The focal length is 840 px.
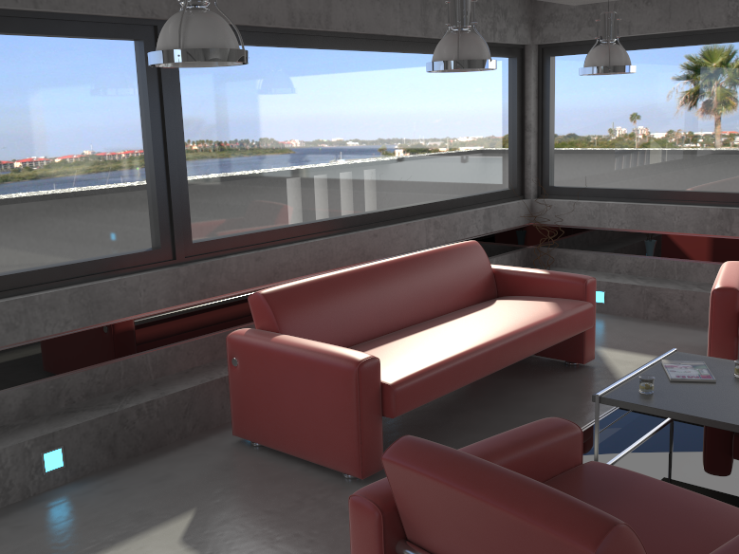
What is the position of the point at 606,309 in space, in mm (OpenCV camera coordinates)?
(2156, 298, 7649)

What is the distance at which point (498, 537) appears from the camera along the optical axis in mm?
2272

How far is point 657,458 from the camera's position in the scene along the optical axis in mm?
4510

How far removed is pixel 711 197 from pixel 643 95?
3.67 ft

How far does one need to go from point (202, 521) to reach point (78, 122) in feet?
7.77

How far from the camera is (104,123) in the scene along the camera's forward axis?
4.93 meters

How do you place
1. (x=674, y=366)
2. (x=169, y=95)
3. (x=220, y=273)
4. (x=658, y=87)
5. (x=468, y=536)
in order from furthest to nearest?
(x=658, y=87) → (x=220, y=273) → (x=169, y=95) → (x=674, y=366) → (x=468, y=536)

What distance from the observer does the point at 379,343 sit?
508cm

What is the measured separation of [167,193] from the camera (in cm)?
525

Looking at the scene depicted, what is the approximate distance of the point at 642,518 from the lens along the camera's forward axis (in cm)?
280

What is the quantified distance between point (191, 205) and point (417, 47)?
2.59 meters

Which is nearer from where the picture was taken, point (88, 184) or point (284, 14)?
point (88, 184)

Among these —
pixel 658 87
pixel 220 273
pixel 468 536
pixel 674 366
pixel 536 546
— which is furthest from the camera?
pixel 658 87

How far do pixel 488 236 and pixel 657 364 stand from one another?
3.30 m

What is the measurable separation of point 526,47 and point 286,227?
352cm

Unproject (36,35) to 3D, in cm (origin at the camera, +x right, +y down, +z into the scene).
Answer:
(-181, -131, 457)

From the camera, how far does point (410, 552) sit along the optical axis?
2632 mm

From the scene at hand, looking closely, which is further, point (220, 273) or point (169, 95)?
point (220, 273)

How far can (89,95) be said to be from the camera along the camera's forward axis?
4.84m

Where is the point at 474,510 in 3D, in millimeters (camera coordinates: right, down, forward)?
(288, 641, 2301)

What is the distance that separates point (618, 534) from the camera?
202 centimetres

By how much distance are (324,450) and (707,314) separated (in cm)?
410
